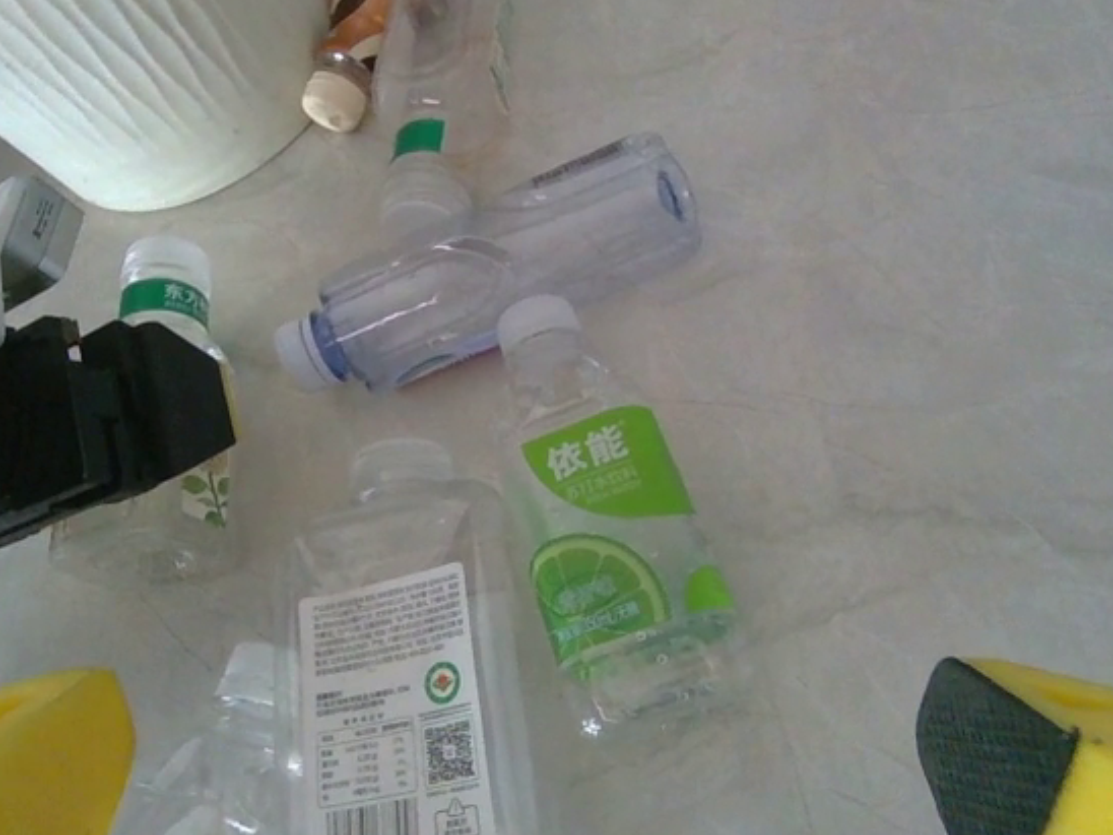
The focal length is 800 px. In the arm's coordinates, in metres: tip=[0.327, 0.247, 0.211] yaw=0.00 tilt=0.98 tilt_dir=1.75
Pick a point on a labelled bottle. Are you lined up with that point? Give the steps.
Labelled bottle: at (632, 594)
Going straight down, the gripper lands at: (683, 790)
Error right in the image: about -0.004 m
Error up in the image: about 0.050 m
Image right, in the arm's axes = (cos(yaw), sin(yaw)) = (cos(0.00), sin(0.00)) = (1.000, 0.000)
Image up, in the arm's axes = (-sin(yaw), cos(yaw)) = (0.000, 1.000)
Move = error right * image right + error up * image up = -0.004 * (1.000, 0.000) + 0.050 * (0.000, 1.000) = (-0.004, 0.050) m
Target = tip + move = (0.327, 0.247) + (-0.004, 0.050) = (0.323, 0.297) m
Length of the move = sqrt((-0.004)^2 + 0.050^2) = 0.050 m
Lined up (within 0.02 m)? 0.050 >= 0.02, so no
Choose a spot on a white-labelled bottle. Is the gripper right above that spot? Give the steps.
White-labelled bottle: at (171, 533)
Going straight down, the gripper lands at: (683, 790)
Error right in the image: about -0.200 m
Error up in the image: about 0.101 m
Image right, in the arm's axes = (cos(yaw), sin(yaw)) = (cos(0.00), sin(0.00)) = (1.000, 0.000)
Image up, in the arm's axes = (-sin(yaw), cos(yaw)) = (0.000, 1.000)
Move = error right * image right + error up * image up = -0.200 * (1.000, 0.000) + 0.101 * (0.000, 1.000) = (-0.200, 0.101) m
Target = tip + move = (0.327, 0.247) + (-0.200, 0.101) = (0.127, 0.348) m
Length of the move = sqrt((-0.200)^2 + 0.101^2) = 0.224 m
Lined up (within 0.02 m)? 0.224 >= 0.02, so no
